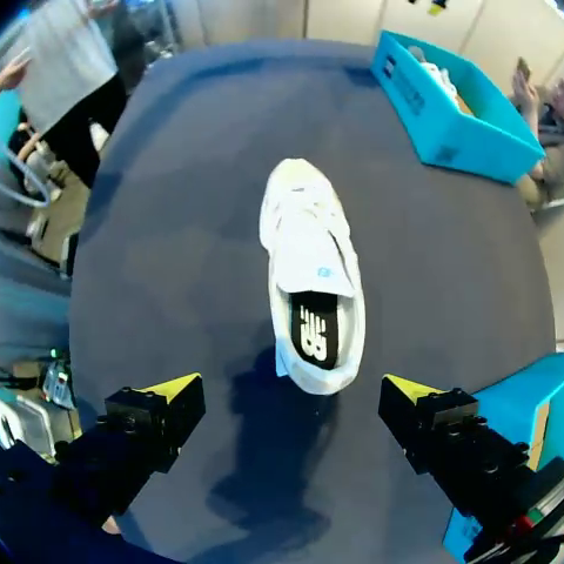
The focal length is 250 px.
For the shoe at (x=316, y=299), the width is 9 cm.
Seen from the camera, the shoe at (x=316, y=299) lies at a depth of 28 cm.
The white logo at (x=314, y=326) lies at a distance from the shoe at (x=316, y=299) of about 3 cm.
